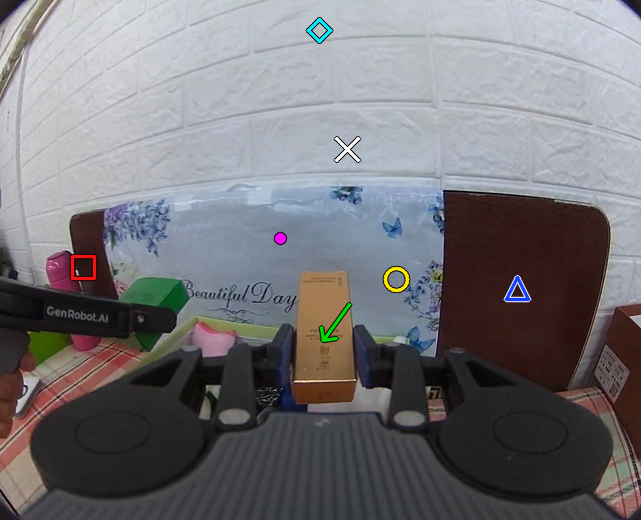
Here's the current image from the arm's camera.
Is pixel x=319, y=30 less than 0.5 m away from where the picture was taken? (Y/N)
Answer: Y
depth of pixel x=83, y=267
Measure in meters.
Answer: 0.457
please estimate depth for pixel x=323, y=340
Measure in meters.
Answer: 0.130
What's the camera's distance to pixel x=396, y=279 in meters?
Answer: 0.295
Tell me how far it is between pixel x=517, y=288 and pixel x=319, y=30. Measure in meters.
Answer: 0.351
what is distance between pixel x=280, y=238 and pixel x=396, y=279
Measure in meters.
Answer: 0.129
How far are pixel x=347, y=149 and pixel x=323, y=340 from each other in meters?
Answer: 0.223
